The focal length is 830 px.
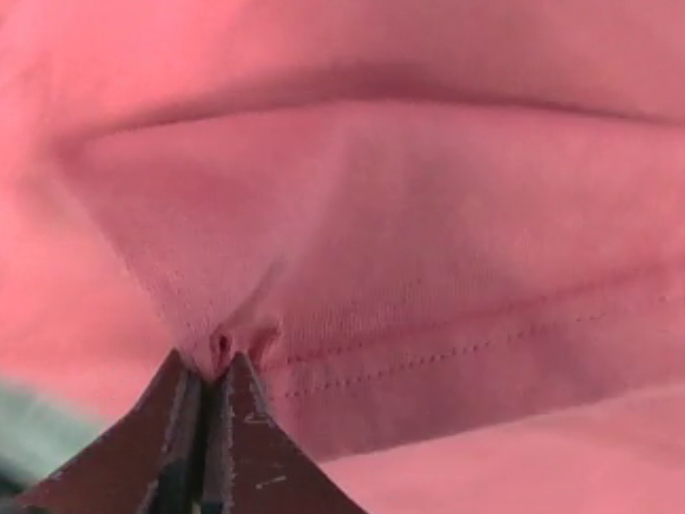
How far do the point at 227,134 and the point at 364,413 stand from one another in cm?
6.4

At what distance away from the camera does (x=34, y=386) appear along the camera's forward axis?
19.6cm

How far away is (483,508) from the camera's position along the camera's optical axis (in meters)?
0.224

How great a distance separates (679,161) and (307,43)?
3.00 inches

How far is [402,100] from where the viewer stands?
16.0 cm

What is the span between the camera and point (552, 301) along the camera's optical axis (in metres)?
0.176

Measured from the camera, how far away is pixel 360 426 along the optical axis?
0.571ft

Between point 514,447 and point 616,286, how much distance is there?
5.5 cm

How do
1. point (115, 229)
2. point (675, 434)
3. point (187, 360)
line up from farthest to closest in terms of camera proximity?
point (675, 434), point (115, 229), point (187, 360)

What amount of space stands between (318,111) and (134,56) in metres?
0.035

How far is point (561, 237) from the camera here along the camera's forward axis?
172 millimetres

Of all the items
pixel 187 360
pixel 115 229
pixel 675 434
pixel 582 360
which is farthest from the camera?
pixel 675 434

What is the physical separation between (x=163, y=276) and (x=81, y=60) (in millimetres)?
42

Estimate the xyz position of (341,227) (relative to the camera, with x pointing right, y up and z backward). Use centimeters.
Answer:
(-0.1, 0.6, -16.3)

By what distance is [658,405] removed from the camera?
0.202 meters

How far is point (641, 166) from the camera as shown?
16.8cm

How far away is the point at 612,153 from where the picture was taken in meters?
0.167

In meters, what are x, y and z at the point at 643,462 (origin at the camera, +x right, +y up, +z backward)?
(0.076, -0.052, -0.218)

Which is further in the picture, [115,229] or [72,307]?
[72,307]

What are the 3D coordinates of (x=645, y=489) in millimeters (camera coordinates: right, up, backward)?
(79, -61, -225)

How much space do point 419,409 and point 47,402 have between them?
0.337 ft

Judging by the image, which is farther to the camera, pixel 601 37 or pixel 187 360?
pixel 601 37

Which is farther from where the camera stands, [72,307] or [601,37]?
[72,307]
